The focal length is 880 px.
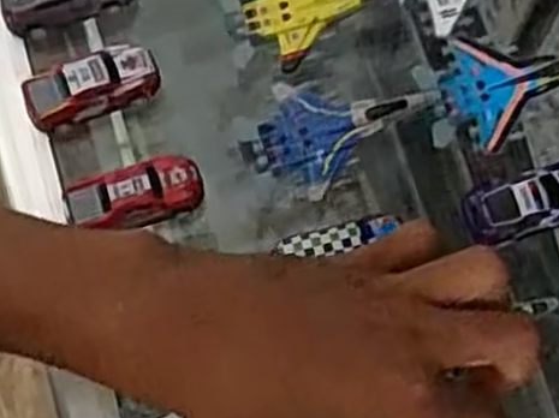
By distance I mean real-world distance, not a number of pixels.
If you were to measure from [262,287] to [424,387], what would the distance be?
0.224ft

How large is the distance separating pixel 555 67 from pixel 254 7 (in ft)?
0.48

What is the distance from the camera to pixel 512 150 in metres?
0.42

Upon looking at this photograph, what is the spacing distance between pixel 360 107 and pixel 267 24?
64 millimetres

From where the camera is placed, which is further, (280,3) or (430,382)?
(280,3)

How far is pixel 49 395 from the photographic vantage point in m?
1.48

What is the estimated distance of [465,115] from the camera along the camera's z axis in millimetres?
416

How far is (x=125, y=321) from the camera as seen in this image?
11.69 inches

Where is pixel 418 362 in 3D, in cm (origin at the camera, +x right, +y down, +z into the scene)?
(5.0, 5.5, 30.8)

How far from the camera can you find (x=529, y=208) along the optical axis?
0.40 m

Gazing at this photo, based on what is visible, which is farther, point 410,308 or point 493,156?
point 493,156

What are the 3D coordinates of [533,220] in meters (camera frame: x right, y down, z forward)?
(0.116, 0.005, 0.399)

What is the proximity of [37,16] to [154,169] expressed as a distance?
3.95 inches

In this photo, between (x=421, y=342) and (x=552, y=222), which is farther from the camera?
(x=552, y=222)

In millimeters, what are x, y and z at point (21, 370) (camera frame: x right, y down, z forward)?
(-440, 276, 1483)

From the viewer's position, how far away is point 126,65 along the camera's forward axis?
429 mm

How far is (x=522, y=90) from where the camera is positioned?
415mm

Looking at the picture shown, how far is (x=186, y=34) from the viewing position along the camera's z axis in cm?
96.2

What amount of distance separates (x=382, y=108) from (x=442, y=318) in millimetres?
124

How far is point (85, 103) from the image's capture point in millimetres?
422
